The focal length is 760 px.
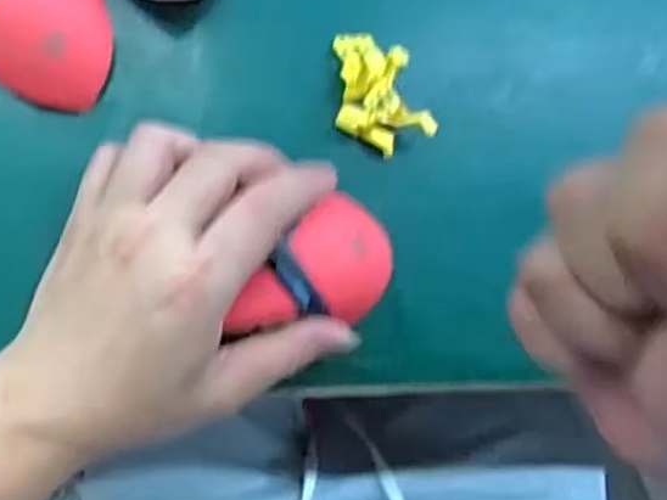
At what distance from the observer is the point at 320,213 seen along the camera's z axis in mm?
319

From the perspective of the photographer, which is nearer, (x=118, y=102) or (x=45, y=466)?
(x=45, y=466)

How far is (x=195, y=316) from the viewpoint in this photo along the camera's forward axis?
0.28 meters

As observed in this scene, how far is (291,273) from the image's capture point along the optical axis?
31.2 cm

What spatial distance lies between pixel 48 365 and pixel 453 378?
183mm

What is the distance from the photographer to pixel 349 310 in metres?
0.34

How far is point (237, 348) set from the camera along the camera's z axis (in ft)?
1.04

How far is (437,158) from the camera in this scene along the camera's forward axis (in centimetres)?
37.4

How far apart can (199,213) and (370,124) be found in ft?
0.34

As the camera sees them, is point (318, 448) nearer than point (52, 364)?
No

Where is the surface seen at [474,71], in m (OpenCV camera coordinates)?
(0.068, -0.090, 0.392)

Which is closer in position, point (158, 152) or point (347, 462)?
point (158, 152)

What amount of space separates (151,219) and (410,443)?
0.32m

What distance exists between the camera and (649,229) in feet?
0.58

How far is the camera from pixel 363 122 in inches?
13.79

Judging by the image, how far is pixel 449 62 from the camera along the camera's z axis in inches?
15.37

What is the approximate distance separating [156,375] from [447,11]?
241mm

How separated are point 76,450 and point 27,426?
0.02 m

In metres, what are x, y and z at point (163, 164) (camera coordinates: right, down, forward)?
(-0.070, -0.034, 0.299)

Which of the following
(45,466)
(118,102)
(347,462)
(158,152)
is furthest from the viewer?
(347,462)

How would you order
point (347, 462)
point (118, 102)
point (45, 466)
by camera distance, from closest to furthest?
point (45, 466)
point (118, 102)
point (347, 462)

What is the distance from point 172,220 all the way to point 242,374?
0.232ft

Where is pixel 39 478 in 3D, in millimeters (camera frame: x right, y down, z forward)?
(-110, 86, 270)
